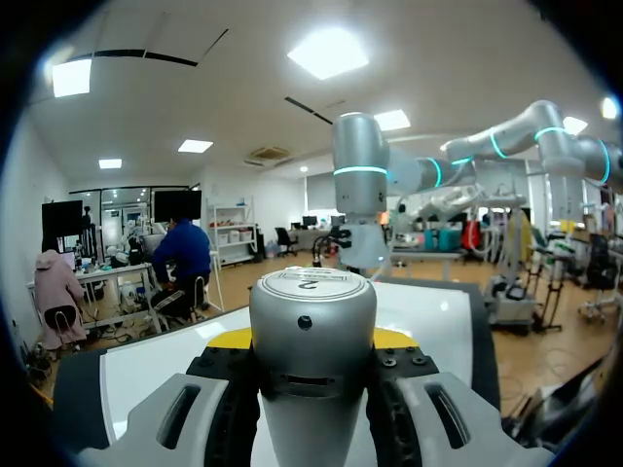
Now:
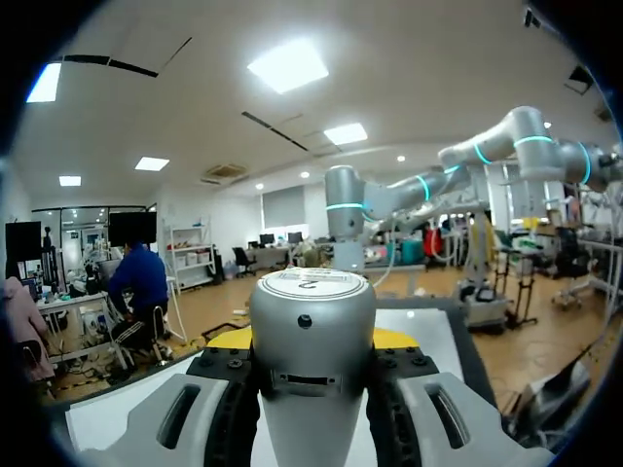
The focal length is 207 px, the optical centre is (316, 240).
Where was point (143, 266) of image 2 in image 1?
[187, 240]
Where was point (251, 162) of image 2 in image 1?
[295, 146]
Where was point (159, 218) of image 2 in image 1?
[203, 196]
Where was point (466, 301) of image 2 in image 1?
[497, 296]
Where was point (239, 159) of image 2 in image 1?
[283, 142]
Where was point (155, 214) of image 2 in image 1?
[200, 192]
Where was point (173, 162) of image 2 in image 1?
[217, 145]
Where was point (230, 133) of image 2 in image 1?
[273, 117]
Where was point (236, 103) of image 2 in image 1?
[277, 90]
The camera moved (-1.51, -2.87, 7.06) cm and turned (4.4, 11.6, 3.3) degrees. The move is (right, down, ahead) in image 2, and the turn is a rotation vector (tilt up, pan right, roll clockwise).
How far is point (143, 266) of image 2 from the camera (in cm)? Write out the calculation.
In image 1: (187, 240)
Lens distortion: too large to triangulate
Depth by eye: about 114.8 cm
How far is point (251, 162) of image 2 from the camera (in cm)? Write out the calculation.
In image 1: (295, 146)
Lens distortion: too large to triangulate
Depth by eye: about 391.4 cm
